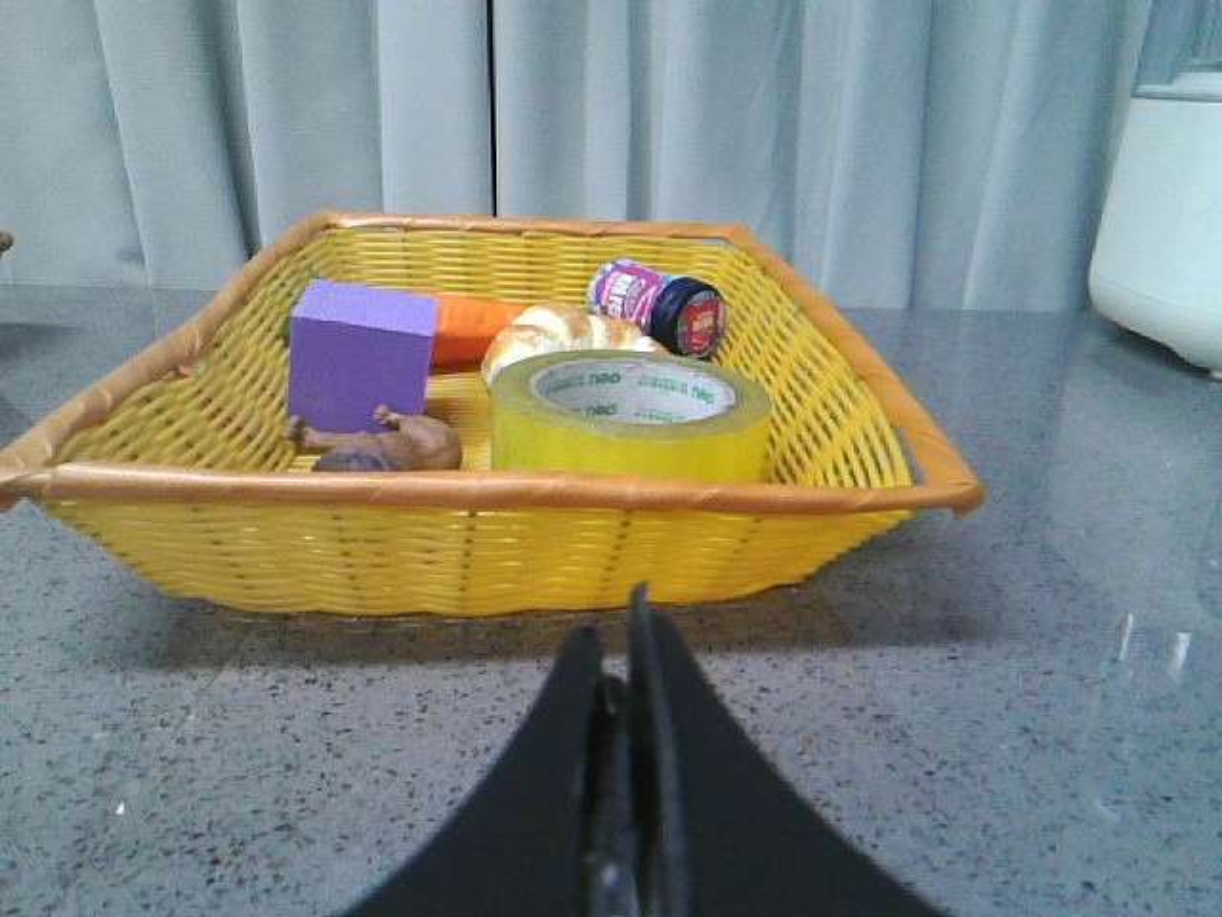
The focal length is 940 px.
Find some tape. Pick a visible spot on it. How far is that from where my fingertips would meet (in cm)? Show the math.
Where the fingertips would meet: at (629, 694), depth ≈ 11.7 cm
Tape: at (631, 446), depth ≈ 32.1 cm
Forward = object depth - fingertip depth = 32.1 - 11.7 = 20.4 cm
Right of the fingertips ≈ 0.6 cm
Down from the fingertips ≈ -2.9 cm
Straight-line distance = √(forward² + right² + down²) = √(20.4² + 0.6² + (-2.9)²) = 20.6 cm
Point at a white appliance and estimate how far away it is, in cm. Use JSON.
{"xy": [1165, 191], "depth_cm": 60.1}
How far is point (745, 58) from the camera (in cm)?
70.3
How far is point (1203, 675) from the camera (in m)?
0.297
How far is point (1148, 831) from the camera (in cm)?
23.5
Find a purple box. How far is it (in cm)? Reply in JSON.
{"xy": [359, 352], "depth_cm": 41.5}
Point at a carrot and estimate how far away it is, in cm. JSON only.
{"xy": [482, 325], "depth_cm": 52.7}
